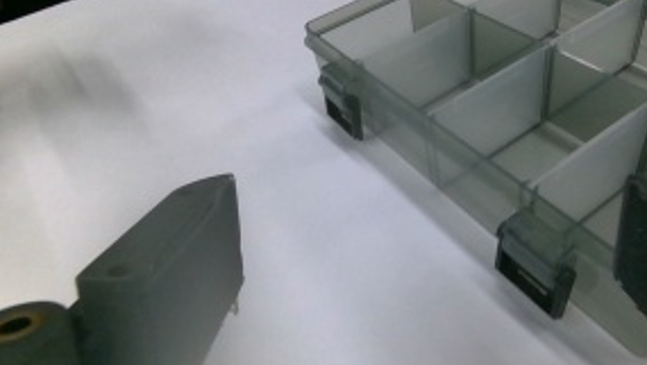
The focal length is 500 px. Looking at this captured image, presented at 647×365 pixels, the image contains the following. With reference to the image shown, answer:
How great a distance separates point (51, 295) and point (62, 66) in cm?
20.6

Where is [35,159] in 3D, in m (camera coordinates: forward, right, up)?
(0.291, -0.156, 0.013)

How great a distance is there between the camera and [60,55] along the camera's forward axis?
37.9 cm

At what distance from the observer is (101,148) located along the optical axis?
28.3 centimetres

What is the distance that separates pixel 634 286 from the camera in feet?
0.273

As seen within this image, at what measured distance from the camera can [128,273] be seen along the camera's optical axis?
0.223 ft

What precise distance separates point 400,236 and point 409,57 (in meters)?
0.083

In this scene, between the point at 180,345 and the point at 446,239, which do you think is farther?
the point at 446,239

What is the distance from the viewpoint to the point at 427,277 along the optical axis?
177 mm

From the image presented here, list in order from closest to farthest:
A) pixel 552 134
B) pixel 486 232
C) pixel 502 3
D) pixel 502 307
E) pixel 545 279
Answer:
pixel 545 279, pixel 502 307, pixel 486 232, pixel 552 134, pixel 502 3

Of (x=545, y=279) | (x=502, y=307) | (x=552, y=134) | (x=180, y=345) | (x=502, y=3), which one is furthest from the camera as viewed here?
(x=502, y=3)

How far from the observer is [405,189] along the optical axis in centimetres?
20.9

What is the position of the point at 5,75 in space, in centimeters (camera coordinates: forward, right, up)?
(37.2, -22.0, 7.5)

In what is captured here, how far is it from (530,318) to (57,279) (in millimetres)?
191

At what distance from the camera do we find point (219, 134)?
0.267 m

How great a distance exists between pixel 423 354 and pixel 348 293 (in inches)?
1.41

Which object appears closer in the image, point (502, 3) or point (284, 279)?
point (284, 279)

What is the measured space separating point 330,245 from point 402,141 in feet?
0.173

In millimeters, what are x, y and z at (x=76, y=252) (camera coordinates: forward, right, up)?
(232, -107, -31)

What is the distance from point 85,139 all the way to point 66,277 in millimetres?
99

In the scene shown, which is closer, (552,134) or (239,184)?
(552,134)

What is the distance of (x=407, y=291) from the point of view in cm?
17.6

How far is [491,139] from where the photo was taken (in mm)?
201
